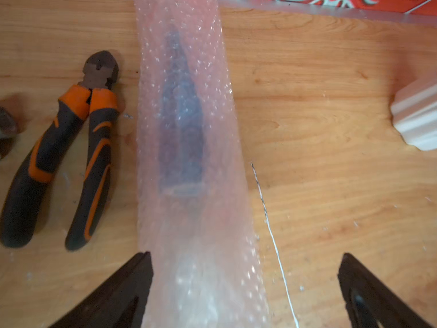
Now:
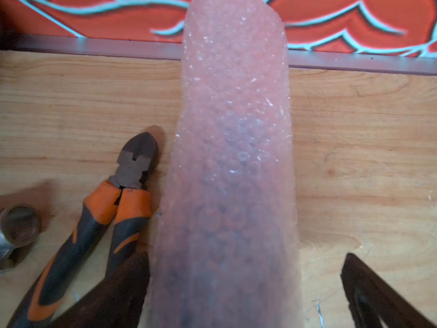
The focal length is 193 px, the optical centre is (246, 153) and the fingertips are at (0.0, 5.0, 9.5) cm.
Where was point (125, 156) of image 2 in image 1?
[89, 67]
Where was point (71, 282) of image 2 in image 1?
[60, 160]
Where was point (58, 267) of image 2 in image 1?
[47, 142]
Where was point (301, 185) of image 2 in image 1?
[236, 90]
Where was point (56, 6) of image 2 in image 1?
out of view
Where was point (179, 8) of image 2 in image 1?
out of view
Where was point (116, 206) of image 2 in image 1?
[88, 104]
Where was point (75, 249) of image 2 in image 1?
[59, 131]
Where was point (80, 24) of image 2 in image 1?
out of view
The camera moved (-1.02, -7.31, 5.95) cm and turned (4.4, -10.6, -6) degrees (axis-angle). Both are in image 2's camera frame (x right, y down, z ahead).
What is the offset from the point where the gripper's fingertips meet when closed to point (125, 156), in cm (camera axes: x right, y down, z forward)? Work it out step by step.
Match in image 1: (89, 67)
Lens distortion: small
With the camera's turn undone = (89, 67) rotated by (-4.4, 10.6, 6) degrees = (152, 81)
Disparity in y = 81 − 156 = -75 px
Pixels from centre = 81 − 153 = -72 px
Depth = (focal length × move down − pixels from centre × move ahead) / disparity = (193 × (-7.31) − (-72) × 5.95) / (-75) = (-1410.83 − (-428.4)) / (-75) = -982.43 / (-75) = 13.1 cm
Right of the camera = (x − centre x) × depth / focal length = (125 − 246) × 13.1 / 193 = -8.2 cm
Down from the camera = (y − centre y) × depth / focal length = (156 − 153) × 13.1 / 193 = 0.2 cm
From the fingertips = (right, down, depth) − fingertips = (-8.2, 0.2, 13.1) − (0.0, 5.0, 9.5) = (-8.2, -4.8, 3.6) cm
Is that point where the fingertips would close? no
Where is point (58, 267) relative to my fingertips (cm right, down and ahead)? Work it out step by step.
Match in image 1: (47, 142)
Lens distortion: small
With the camera's turn undone = (47, 142) rotated by (-4.4, 10.6, 6) degrees = (111, 141)
Disparity in y = 141 − 267 = -126 px
Pixels from centre = 141 − 153 = -12 px
Depth = (focal length × move down − pixels from centre × move ahead) / disparity = (193 × (-7.31) − (-12) × 5.95) / (-126) = (-1410.83 − (-71.4)) / (-126) = -1339.43 / (-126) = 10.6 cm
Right of the camera ≈ -10.4 cm
Down from the camera ≈ 5.9 cm
From the fingertips = (right, down, depth) − fingertips = (-10.4, 5.9, 10.6) − (0.0, 5.0, 9.5) = (-10.4, 0.9, 1.1) cm
Is that point where the fingertips would close? no
